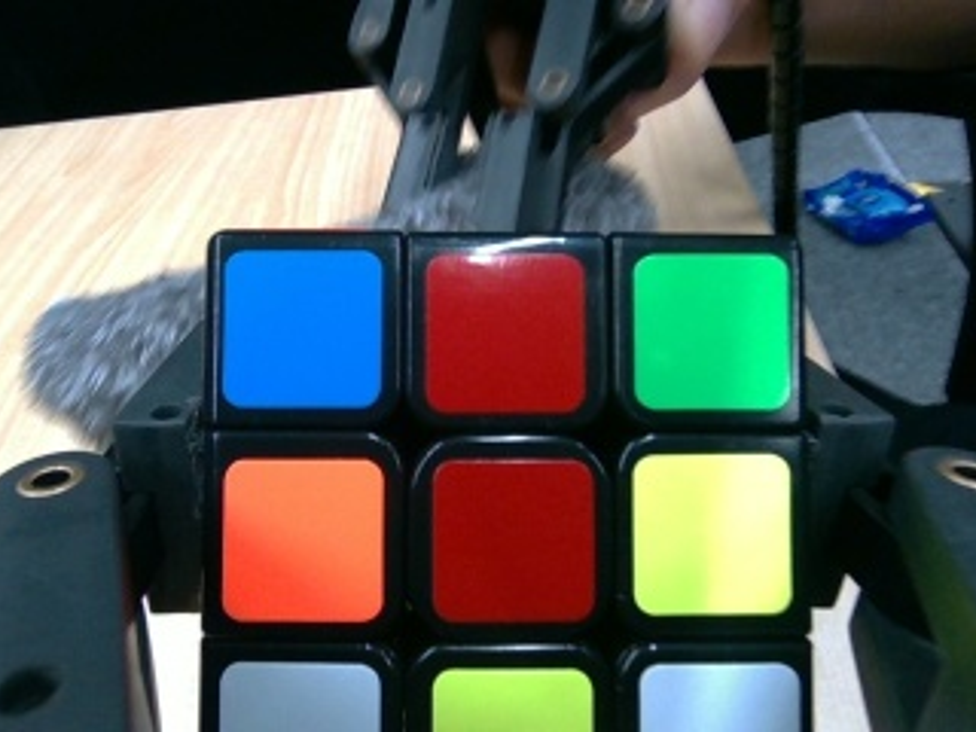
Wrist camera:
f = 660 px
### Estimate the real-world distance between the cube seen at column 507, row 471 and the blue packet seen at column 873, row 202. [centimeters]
149.4

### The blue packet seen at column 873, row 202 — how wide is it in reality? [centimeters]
16.9

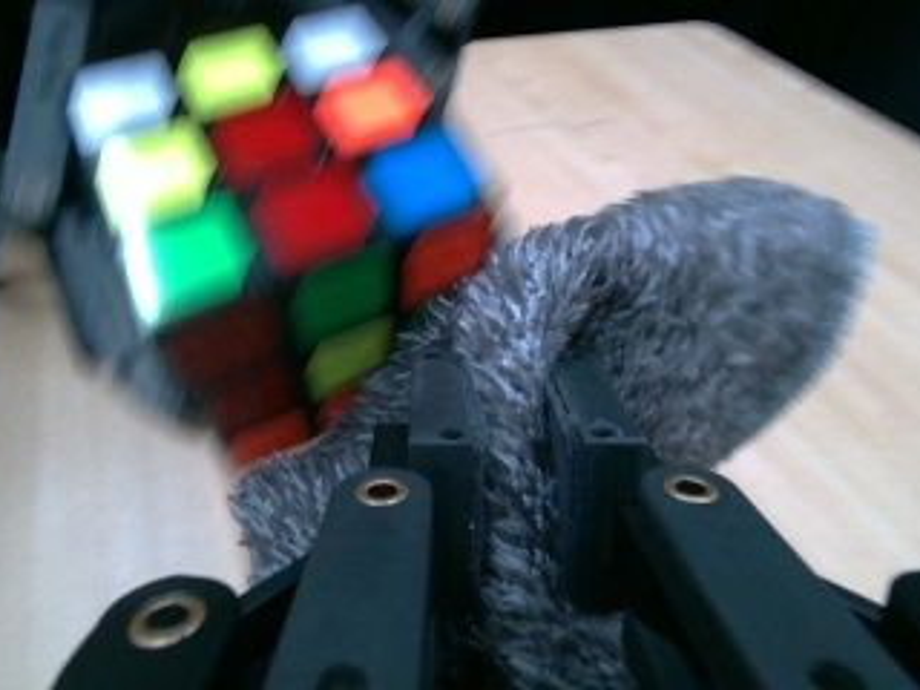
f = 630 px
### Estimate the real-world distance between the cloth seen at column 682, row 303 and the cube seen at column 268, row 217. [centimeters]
6.6

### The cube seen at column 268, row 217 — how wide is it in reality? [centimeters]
1.7

